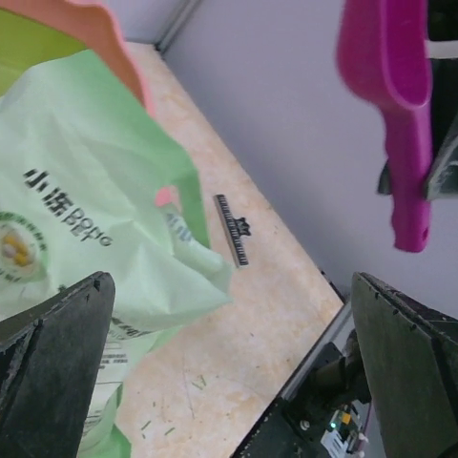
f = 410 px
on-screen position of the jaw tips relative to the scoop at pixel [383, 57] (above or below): below
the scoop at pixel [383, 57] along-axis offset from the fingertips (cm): 12.6
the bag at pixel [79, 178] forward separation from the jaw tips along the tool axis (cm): 11.3
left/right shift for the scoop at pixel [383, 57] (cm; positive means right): 7.9
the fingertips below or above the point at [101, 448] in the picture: above
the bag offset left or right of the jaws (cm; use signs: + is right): -9.8
